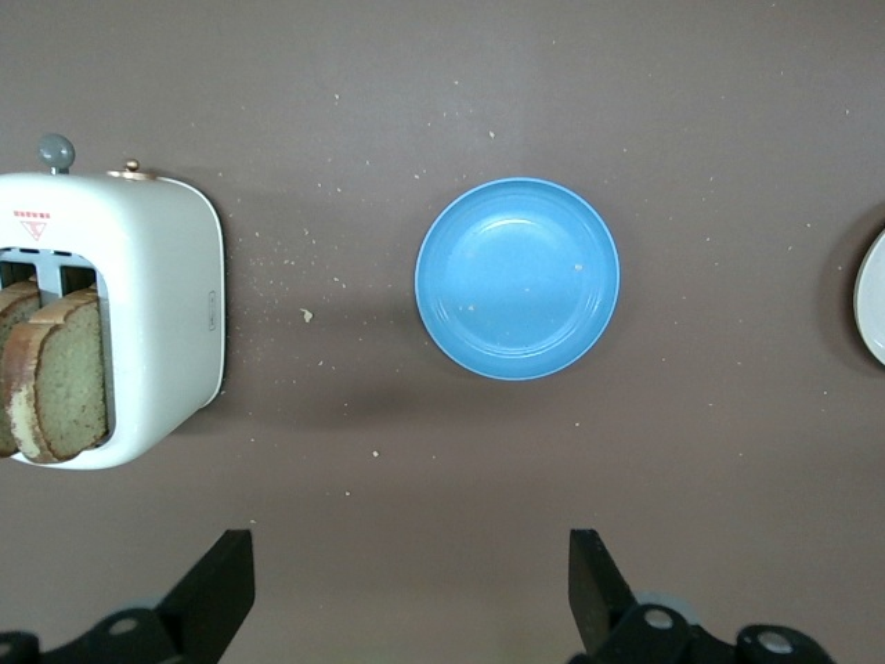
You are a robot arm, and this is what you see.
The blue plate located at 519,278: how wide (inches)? About 7.8 inches across.
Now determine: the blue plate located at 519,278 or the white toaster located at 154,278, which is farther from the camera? My answer is the blue plate.
